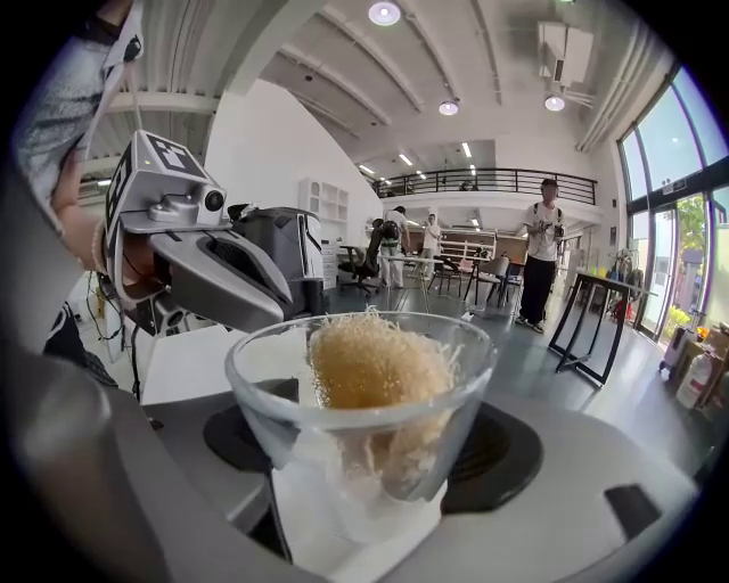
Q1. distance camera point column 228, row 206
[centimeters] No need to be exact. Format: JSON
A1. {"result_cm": 170}

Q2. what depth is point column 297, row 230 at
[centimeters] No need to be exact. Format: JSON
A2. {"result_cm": 141}

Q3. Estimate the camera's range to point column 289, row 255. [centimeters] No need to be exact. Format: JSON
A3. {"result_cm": 140}

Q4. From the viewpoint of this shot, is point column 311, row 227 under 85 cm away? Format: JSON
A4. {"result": false}

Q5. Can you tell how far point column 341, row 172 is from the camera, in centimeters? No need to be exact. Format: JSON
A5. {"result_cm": 306}

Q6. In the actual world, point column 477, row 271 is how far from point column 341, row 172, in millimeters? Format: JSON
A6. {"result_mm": 3147}

